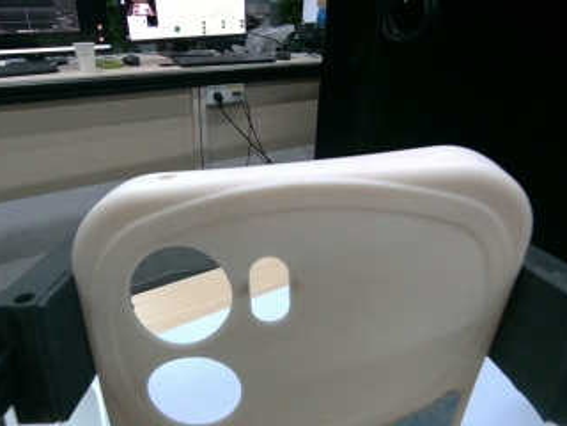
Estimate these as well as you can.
camera depth of the phone case at column 339, row 265	0.073 meters.
range the phone case at column 339, row 265 to point column 422, row 169	0.023 meters.
point column 337, row 371-point column 123, row 162 closer to camera	Point column 337, row 371.
point column 149, row 265 range from camera	1.595 meters.
further back: point column 280, row 190 or point column 266, row 270	Point column 266, row 270.
point-to-point distance point column 337, row 371–point column 465, row 389	0.030 meters.
point column 422, row 169 depth value	0.070 meters.
